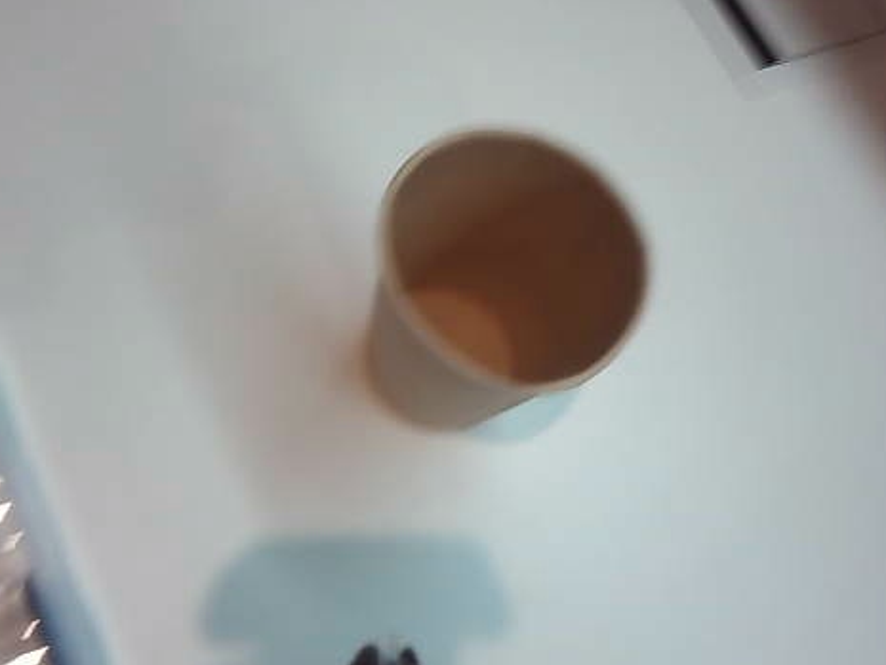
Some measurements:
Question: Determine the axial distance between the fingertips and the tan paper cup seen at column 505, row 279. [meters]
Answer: 0.198

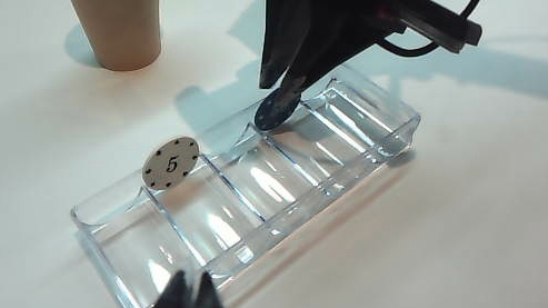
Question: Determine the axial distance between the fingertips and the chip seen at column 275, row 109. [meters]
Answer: 0.215

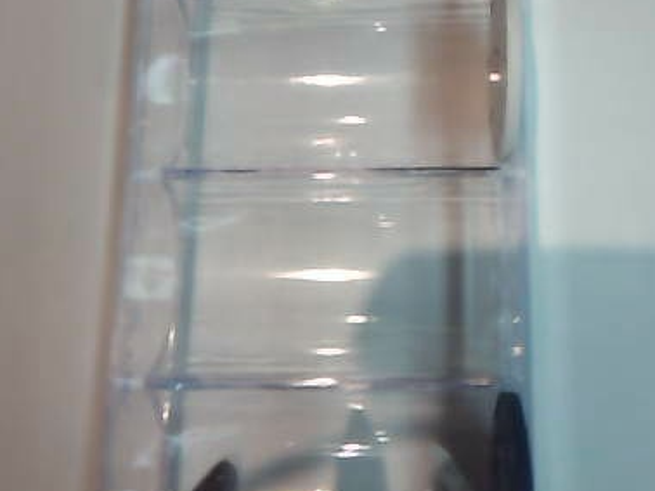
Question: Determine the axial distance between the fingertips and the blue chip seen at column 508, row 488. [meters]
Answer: 0.025

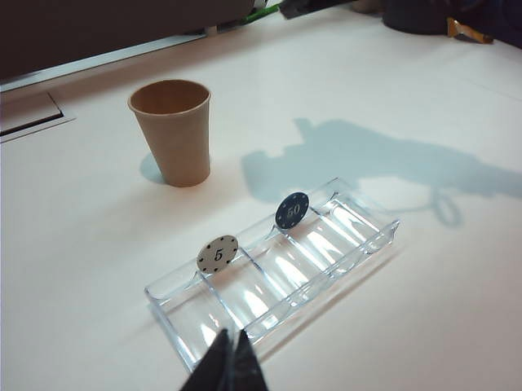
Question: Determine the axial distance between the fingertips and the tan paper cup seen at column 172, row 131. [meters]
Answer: 0.260

